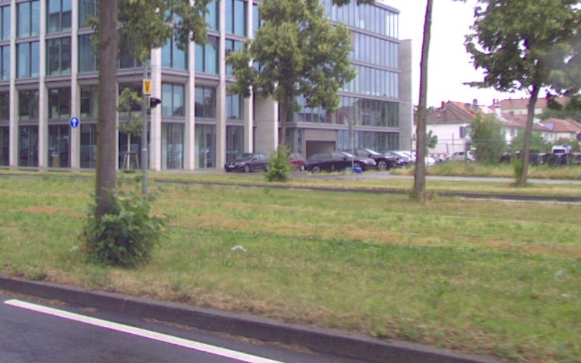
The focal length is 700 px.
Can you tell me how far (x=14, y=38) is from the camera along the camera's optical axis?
186 feet

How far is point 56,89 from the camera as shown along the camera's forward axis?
54441 millimetres

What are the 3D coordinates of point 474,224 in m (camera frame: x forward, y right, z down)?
(15.64, 3.73, 0.83)

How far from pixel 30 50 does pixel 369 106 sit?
3829 cm

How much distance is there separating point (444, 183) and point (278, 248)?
29.7 metres

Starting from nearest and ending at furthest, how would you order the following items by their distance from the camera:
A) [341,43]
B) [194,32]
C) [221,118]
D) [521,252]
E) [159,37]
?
1. [521,252]
2. [159,37]
3. [194,32]
4. [341,43]
5. [221,118]

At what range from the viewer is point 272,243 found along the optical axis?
11.1 m

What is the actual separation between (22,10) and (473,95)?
41.6 m

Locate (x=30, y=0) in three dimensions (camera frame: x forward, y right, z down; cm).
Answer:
(5616, -2209, -1503)

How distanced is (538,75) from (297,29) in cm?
1082

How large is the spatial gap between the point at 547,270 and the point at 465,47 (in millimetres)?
20482

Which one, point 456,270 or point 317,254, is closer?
point 456,270

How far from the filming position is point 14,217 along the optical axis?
15.3 metres

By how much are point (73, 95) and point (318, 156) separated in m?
29.3

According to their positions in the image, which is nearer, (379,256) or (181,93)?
(379,256)

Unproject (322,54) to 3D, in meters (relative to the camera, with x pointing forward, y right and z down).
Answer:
(31.40, 1.34, -5.47)

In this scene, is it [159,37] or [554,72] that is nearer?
[159,37]

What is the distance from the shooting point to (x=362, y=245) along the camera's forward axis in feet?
37.1

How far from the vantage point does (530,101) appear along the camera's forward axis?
2757 cm

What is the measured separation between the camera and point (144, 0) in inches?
763

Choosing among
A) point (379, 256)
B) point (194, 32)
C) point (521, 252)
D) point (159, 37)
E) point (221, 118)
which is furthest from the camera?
point (221, 118)

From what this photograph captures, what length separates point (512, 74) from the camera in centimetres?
2767

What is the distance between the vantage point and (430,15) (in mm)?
17070
